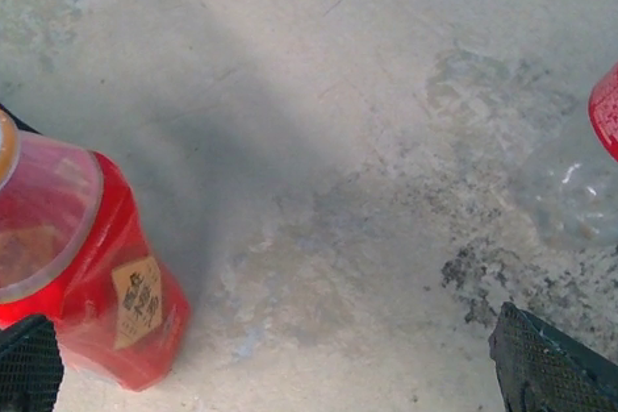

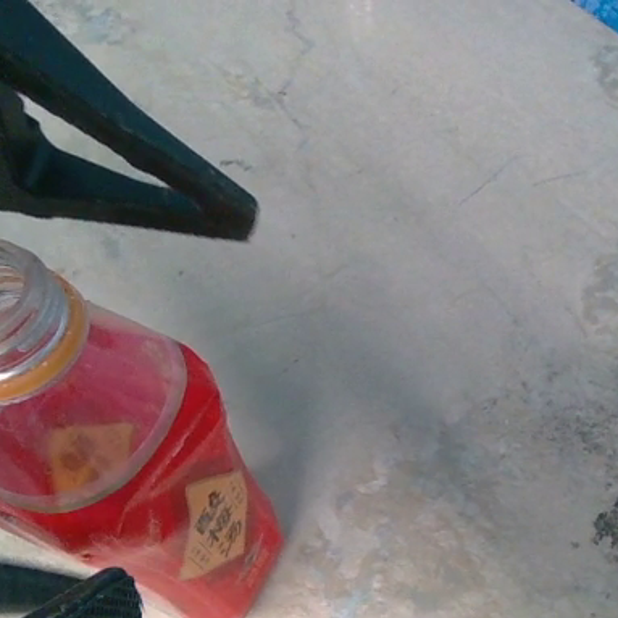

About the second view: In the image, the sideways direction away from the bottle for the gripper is right.
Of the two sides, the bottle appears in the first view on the left.
